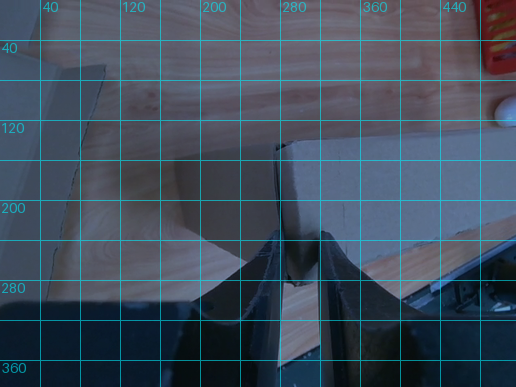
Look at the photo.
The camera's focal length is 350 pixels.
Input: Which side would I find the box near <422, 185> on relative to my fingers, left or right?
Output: Right
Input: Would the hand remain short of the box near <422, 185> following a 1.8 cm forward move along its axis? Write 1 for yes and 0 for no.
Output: 1
